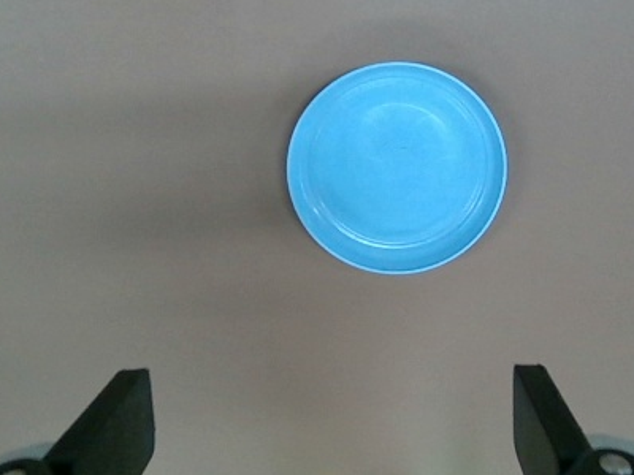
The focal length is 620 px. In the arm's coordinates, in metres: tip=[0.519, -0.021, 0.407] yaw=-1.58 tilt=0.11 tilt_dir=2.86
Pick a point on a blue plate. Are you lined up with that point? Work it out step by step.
Blue plate: at (398, 168)
Spot straight below the gripper: (370, 120)
Error right in the image ≈ 0.025 m
Error up in the image ≈ -0.046 m
Image right, in the arm's axes = (cos(yaw), sin(yaw)) = (cos(-1.58), sin(-1.58)) = (-0.009, -1.000)
Image up, in the arm's axes = (-sin(yaw), cos(yaw)) = (1.000, -0.009)
Move = error right × image right + error up × image up = 0.025 × (-0.009, -1.000) + (-0.046) × (1.000, -0.009) = (-0.046, -0.025) m
New position = tip + move = (0.519, -0.021) + (-0.046, -0.025) = (0.473, -0.046) m
Distance to move = √((-0.046)² + (-0.025)²) = 0.052 m
Lined up (within 0.02 m)? 0.052 ≥ 0.02, so no
